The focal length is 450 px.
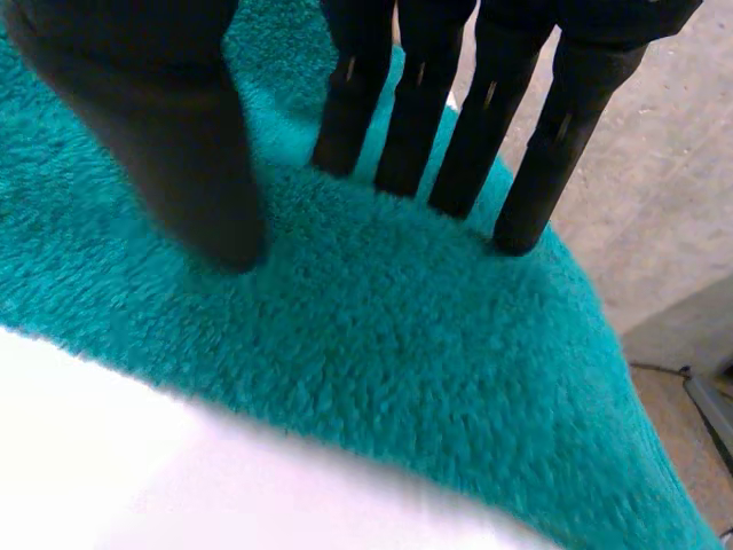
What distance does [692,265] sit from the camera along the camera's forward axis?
93.9 cm

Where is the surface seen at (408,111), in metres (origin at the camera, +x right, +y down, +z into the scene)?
(0.014, -0.049, 0.140)

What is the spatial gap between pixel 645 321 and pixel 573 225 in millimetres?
395

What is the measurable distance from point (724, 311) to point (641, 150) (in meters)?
0.555

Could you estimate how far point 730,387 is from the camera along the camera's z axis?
48.04 inches

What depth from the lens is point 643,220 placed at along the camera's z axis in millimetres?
860

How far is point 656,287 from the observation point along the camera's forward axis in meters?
0.988

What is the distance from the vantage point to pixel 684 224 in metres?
0.863

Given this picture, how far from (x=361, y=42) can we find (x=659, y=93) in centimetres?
75.2

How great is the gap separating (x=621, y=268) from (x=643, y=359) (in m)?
0.389

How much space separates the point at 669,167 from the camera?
77.7cm

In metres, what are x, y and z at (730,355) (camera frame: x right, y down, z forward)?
(0.958, 0.220, 1.164)

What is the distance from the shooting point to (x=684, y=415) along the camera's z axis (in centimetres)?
112.1

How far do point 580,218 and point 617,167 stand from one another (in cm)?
11.7

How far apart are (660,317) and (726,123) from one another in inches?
20.04

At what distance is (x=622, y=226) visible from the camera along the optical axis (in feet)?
2.856

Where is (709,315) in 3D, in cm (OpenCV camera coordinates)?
(81.8, 10.4, 105.4)

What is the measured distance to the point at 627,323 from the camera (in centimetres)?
108.3
